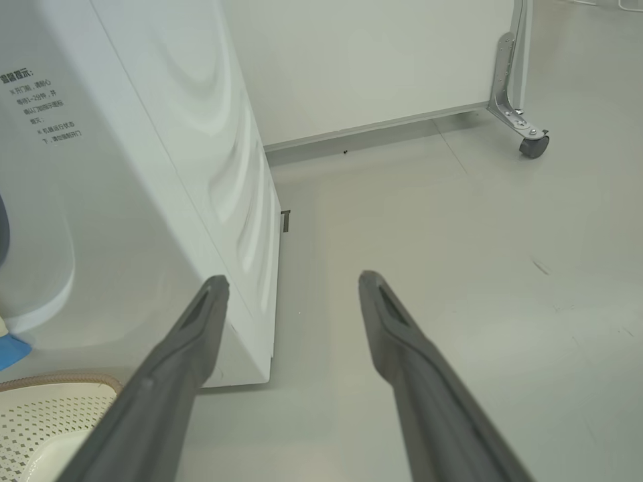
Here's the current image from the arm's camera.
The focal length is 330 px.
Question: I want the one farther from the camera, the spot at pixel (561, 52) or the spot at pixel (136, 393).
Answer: the spot at pixel (561, 52)

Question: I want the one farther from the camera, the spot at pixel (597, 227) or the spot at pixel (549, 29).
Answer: the spot at pixel (549, 29)

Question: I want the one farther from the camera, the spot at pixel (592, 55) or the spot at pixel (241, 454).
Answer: the spot at pixel (592, 55)

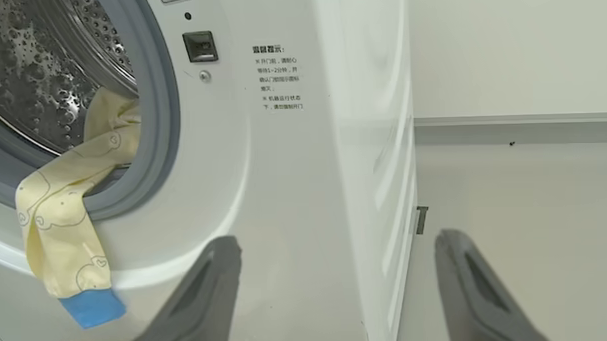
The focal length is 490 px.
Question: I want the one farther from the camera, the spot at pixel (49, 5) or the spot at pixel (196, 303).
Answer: the spot at pixel (49, 5)

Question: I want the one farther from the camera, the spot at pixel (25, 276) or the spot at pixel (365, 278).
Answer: the spot at pixel (25, 276)

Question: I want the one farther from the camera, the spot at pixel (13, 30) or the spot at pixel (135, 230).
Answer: the spot at pixel (13, 30)

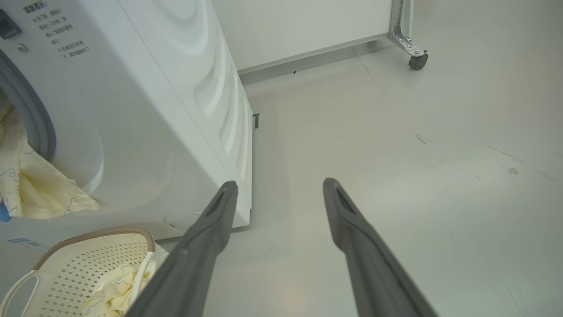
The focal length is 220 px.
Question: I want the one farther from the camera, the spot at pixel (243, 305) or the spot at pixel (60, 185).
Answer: the spot at pixel (243, 305)

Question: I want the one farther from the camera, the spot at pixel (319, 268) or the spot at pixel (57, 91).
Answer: the spot at pixel (319, 268)

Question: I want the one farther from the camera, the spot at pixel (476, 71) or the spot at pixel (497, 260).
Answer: the spot at pixel (476, 71)

